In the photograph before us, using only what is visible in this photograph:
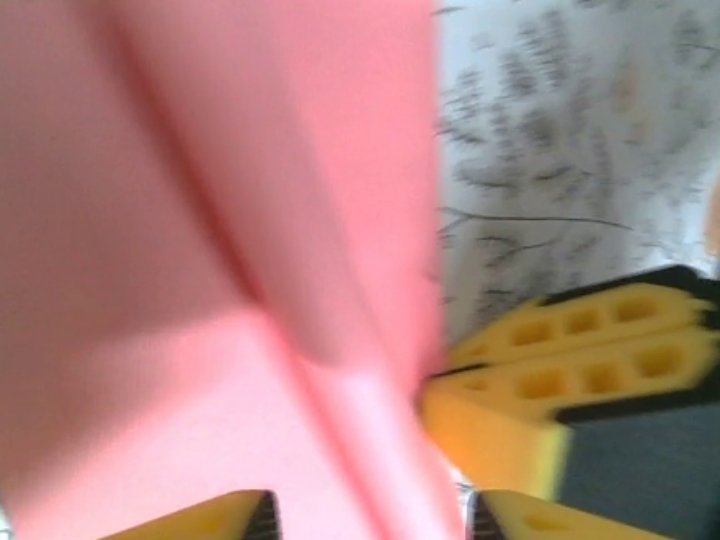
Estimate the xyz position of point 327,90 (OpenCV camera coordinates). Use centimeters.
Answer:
(-0.6, -3.4, 12.0)

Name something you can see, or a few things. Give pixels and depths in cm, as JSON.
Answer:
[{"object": "paper plane", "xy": [162, 222], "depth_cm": 10.4}]

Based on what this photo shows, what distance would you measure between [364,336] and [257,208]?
0.036 metres

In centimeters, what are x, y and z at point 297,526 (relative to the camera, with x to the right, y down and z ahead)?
(-1.4, 5.7, 13.9)

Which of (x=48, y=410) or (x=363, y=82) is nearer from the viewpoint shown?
(x=48, y=410)

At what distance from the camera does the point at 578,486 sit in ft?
0.411

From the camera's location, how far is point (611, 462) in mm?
121

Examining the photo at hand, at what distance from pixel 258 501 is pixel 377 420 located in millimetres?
48

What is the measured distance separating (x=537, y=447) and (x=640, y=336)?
35 mm

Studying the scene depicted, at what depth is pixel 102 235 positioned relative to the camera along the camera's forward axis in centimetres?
9.8

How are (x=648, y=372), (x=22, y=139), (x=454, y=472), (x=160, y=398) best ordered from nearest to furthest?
(x=22, y=139) < (x=160, y=398) < (x=648, y=372) < (x=454, y=472)

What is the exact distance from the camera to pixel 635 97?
0.196 m

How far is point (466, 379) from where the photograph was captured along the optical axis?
0.477 ft

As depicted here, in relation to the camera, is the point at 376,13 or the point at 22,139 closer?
the point at 22,139

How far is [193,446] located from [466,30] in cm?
10.4

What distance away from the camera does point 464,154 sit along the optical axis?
0.149 metres

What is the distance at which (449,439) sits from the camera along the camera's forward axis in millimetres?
147

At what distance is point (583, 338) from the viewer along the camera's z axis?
142 millimetres
